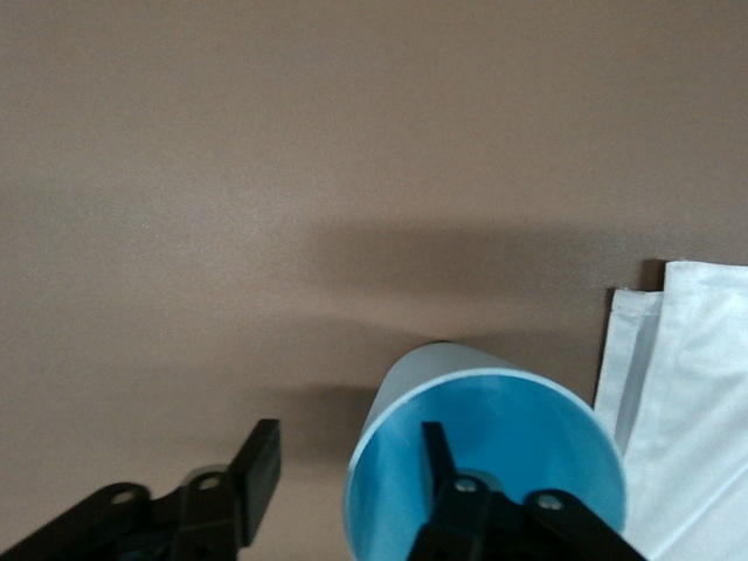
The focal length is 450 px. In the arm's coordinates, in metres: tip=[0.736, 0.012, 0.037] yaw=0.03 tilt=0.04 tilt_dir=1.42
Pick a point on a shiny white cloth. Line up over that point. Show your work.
Shiny white cloth: at (671, 400)
Spot straight below the gripper: (349, 456)
Gap right in the picture ≈ 0.140 m
Gap up in the picture ≈ 0.008 m
Picture right, in the arm's axes = (cos(yaw), sin(yaw)) = (cos(0.03), sin(0.03)) = (1.000, 0.030)
Picture up, in the arm's axes = (-sin(yaw), cos(yaw)) = (-0.030, 1.000)
Move = gap right * picture right + gap up * picture up = 0.140 * (1.000, 0.030) + 0.008 * (-0.030, 1.000) = (0.140, 0.012) m
Target = tip + move = (0.736, 0.012) + (0.140, 0.012) = (0.876, 0.024) m
Distance to move = sqrt(0.140^2 + 0.012^2) = 0.141 m
Lined up before the move (within 0.02 m)? 0.141 >= 0.02, so no
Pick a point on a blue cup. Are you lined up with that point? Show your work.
Blue cup: at (520, 433)
Spot straight below the gripper: (349, 456)
Gap right in the picture ≈ 0.069 m
Gap up in the picture ≈ 0.000 m
Picture right, in the arm's axes = (cos(yaw), sin(yaw)) = (cos(0.03), sin(0.03)) = (1.000, 0.030)
Picture up, in the arm's axes = (-sin(yaw), cos(yaw)) = (-0.030, 1.000)
Move = gap right * picture right + gap up * picture up = 0.069 * (1.000, 0.030) + 0.000 * (-0.030, 1.000) = (0.069, 0.002) m
Target = tip + move = (0.736, 0.012) + (0.069, 0.002) = (0.805, 0.014) m
Distance to move = sqrt(0.069^2 + 0.002^2) = 0.069 m
Lined up (within 0.02 m)? 0.069 >= 0.02, so no
